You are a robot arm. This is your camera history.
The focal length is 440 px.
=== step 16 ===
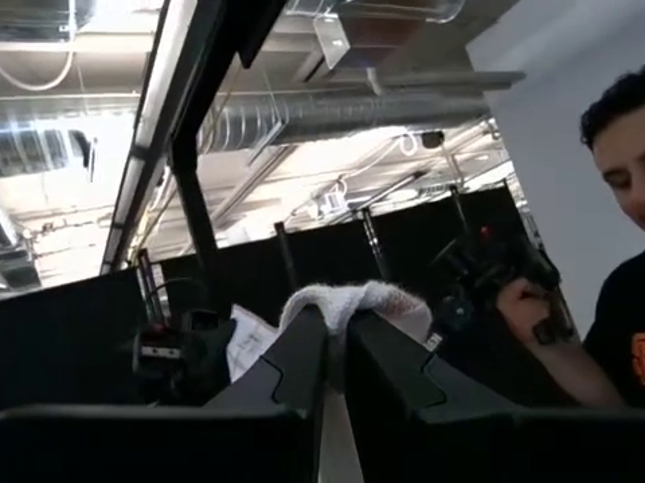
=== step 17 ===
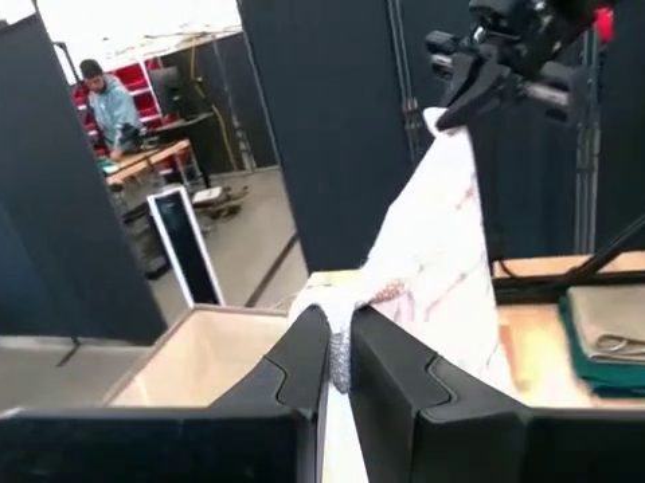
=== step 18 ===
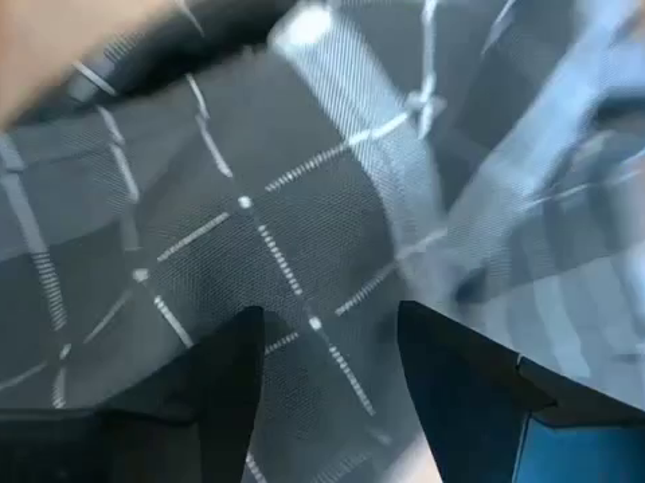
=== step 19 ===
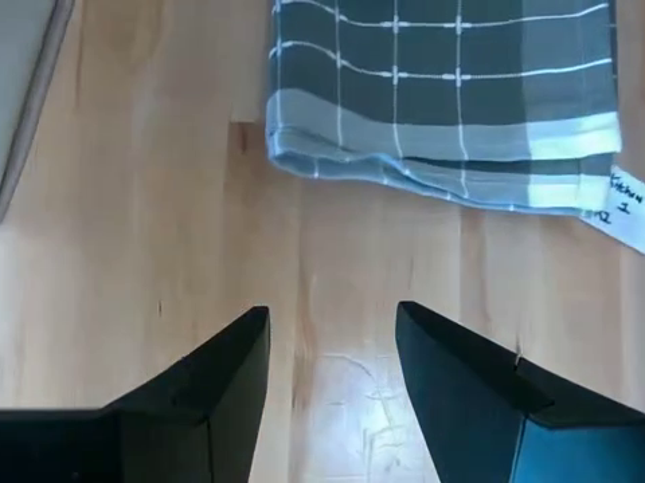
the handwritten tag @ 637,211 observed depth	0.25 metres
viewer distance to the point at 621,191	0.25 metres
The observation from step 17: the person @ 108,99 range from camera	3.38 metres
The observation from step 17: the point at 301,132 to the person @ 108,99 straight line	2.58 metres
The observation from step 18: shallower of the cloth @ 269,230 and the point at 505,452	the point at 505,452
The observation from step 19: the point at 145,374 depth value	0.22 metres
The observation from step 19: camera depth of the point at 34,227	0.23 metres
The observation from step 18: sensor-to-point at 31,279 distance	0.10 metres
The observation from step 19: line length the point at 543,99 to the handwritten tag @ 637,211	0.08 metres
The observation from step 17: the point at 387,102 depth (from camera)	1.42 metres
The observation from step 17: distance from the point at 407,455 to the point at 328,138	1.50 metres
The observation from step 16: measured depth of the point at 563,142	3.23 metres
